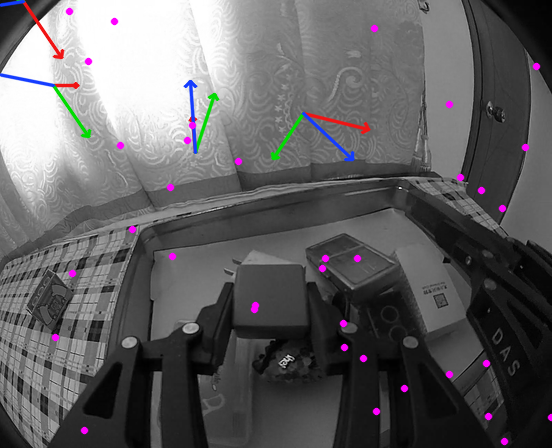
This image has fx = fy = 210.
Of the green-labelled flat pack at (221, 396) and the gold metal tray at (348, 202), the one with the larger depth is the gold metal tray.
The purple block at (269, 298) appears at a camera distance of 0.104 m.
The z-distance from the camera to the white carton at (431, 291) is 0.114 m.
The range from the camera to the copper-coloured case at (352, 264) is 0.138 m.
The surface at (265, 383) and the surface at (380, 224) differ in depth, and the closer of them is the surface at (265, 383).
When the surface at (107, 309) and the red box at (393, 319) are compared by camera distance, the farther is the surface at (107, 309).
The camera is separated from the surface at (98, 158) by 0.205 m.
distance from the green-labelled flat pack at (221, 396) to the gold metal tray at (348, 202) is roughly 0.205 m
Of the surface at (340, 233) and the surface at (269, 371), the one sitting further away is the surface at (340, 233).
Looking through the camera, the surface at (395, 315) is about 0.114 m away.
